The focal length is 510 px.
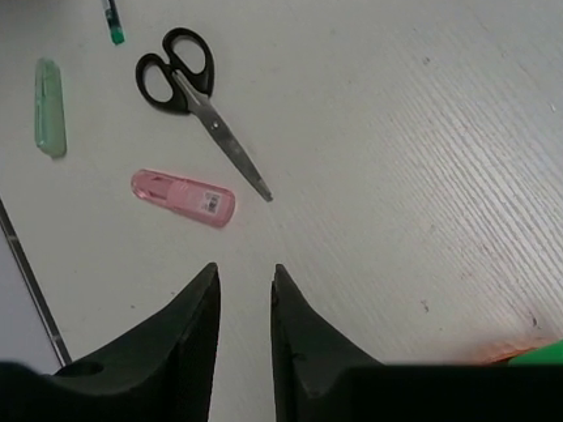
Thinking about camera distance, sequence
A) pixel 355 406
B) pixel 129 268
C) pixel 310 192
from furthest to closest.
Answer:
1. pixel 129 268
2. pixel 310 192
3. pixel 355 406

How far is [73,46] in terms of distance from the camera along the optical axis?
17.23 inches

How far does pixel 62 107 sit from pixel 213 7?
154mm

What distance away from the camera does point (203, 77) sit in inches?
15.34

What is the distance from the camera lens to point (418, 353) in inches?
12.55

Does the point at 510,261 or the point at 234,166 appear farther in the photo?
the point at 234,166

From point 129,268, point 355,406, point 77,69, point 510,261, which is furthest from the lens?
point 77,69

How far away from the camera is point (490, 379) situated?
0.111 feet

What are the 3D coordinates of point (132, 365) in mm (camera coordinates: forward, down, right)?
(76, 23, -23)

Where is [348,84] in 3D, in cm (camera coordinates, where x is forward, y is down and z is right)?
(36.0, -8.8, 4.6)

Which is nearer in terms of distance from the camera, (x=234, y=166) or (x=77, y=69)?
(x=234, y=166)

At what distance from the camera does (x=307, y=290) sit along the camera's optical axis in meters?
0.346

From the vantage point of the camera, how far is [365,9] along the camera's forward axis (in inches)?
14.35

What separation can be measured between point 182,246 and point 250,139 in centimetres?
9.3

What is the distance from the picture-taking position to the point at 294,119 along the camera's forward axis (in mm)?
367

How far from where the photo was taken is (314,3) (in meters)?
0.377

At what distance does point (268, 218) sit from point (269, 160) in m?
0.043

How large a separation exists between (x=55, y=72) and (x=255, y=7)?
0.183 metres

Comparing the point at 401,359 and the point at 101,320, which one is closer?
the point at 401,359

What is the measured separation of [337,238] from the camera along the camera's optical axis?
0.345 metres

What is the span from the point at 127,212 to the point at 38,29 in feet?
0.657

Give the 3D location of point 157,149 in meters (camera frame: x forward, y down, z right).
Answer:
(0.397, -0.048, -0.097)

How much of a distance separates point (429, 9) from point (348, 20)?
55 mm
